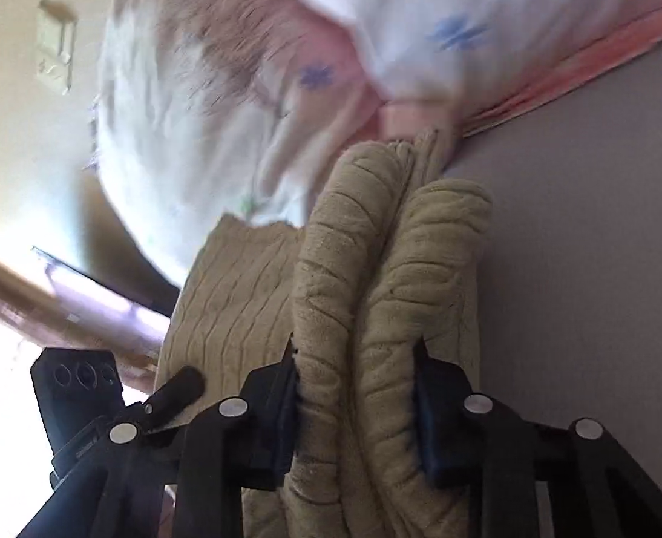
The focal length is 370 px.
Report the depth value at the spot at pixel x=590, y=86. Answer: 0.153 m.
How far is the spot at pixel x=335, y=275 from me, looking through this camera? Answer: 0.106 m.
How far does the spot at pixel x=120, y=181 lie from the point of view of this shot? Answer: 0.436 m.
